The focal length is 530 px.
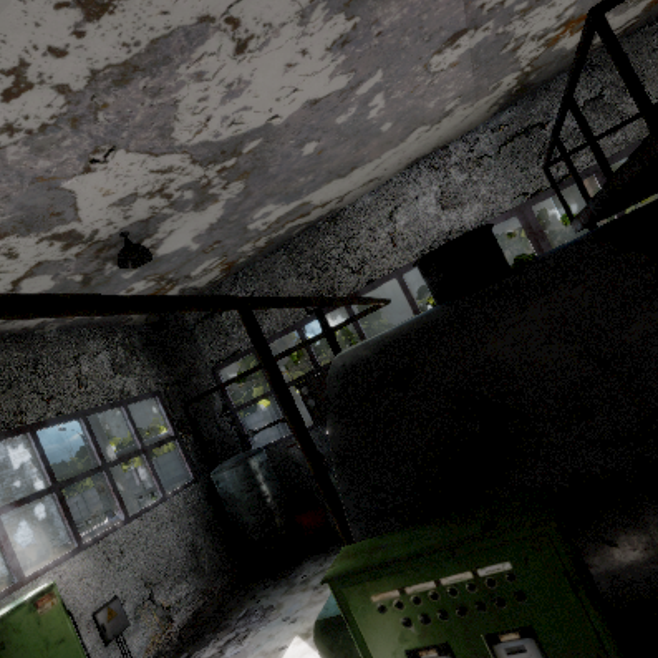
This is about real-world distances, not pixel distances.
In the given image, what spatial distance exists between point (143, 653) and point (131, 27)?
9.67 meters

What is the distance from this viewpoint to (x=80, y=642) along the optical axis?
7915 millimetres

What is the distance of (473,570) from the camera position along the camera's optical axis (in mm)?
2857

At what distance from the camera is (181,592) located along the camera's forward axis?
10.4m

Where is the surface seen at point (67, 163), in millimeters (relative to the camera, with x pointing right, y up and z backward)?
(-2911, 1817, -5681)

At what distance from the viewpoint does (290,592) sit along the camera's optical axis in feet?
33.5

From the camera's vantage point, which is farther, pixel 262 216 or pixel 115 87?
pixel 262 216

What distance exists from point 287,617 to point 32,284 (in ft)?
23.4

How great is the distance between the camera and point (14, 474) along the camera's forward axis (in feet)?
107

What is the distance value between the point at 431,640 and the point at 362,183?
9.62 m

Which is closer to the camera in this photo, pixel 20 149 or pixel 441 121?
pixel 20 149

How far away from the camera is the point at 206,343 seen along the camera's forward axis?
533 inches

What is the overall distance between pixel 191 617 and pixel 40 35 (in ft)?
34.1

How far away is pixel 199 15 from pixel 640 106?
3603 mm

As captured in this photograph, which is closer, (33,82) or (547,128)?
(33,82)

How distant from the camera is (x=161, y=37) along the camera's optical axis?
4.76 metres

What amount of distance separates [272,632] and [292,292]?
7.30 metres

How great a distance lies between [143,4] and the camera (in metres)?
4.33

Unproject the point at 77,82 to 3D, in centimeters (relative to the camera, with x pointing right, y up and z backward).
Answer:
(-229, 221, -470)

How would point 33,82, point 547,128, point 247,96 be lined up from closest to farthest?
point 33,82, point 247,96, point 547,128

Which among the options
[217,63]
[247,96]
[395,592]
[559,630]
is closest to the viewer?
[559,630]

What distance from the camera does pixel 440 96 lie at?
359 inches

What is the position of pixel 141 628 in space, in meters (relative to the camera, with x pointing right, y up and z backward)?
(-3.49, -5.58, -9.10)
